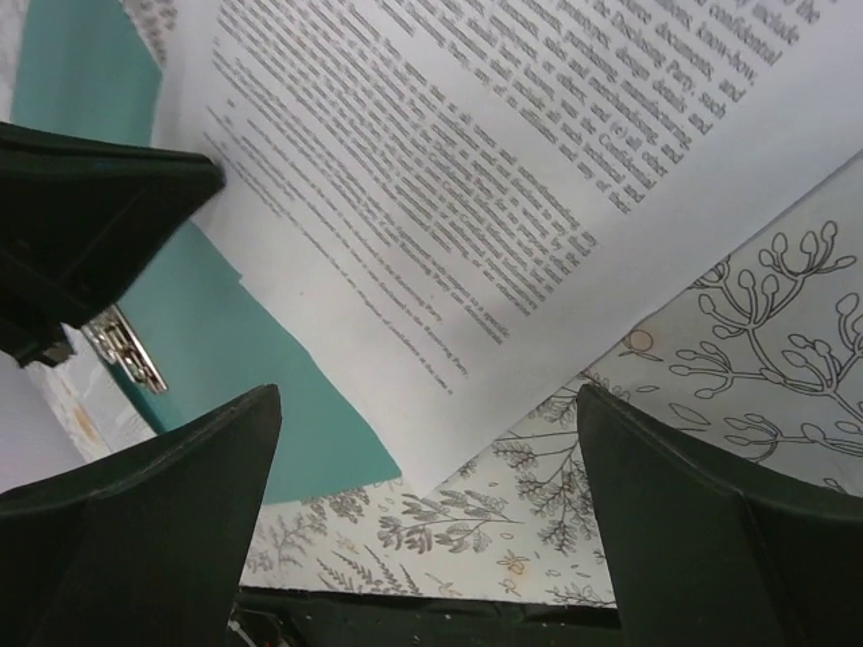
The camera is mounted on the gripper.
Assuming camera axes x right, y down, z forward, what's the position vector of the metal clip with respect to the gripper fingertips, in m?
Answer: (-0.240, -0.018, 0.244)
